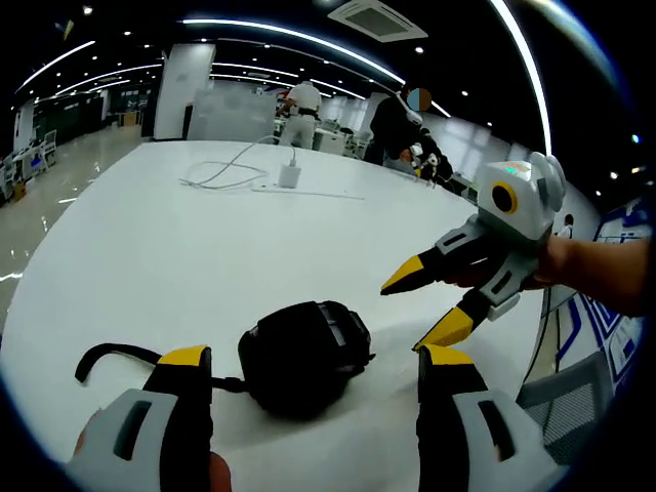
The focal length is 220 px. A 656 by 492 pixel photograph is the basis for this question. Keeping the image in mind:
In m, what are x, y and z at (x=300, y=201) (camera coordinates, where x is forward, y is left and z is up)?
(0.452, 0.046, 0.102)

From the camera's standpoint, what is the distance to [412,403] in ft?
0.511

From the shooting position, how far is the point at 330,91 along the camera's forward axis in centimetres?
522.2

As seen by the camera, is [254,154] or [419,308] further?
[254,154]

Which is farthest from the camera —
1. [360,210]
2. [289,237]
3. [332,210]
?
[360,210]

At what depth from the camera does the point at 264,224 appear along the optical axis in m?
0.341

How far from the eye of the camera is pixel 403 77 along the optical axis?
3393mm

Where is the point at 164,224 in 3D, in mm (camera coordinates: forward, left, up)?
(267, 242, 37)

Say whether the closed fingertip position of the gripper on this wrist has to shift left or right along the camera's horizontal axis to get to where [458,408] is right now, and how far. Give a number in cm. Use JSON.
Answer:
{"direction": "right", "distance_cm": 4.4}

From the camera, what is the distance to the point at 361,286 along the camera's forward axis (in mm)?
281

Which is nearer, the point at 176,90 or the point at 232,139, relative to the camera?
the point at 232,139

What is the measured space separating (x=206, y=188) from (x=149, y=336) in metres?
0.344

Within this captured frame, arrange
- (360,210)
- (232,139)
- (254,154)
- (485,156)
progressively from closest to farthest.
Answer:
1. (360,210)
2. (254,154)
3. (232,139)
4. (485,156)

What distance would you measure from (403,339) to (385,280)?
10.4cm

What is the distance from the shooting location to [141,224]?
0.249m

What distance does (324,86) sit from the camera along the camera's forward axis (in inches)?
200.71

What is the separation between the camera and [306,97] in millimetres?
2182

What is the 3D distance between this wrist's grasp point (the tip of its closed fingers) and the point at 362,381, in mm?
89

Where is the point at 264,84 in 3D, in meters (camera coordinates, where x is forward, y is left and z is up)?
(4.840, 1.685, 4.822)

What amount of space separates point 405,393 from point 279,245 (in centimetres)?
24.7

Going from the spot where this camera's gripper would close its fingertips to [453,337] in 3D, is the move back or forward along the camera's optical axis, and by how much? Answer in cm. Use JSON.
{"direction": "forward", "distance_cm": 2.0}

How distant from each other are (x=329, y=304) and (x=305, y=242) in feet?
0.686

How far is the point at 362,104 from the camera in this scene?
5.241 metres

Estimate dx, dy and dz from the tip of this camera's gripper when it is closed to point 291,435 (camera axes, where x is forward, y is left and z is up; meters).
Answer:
(0.001, 0.027, -0.080)

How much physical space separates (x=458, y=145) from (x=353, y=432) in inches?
245.82

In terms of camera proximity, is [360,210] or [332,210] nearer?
[332,210]

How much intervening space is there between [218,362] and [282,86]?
6931mm
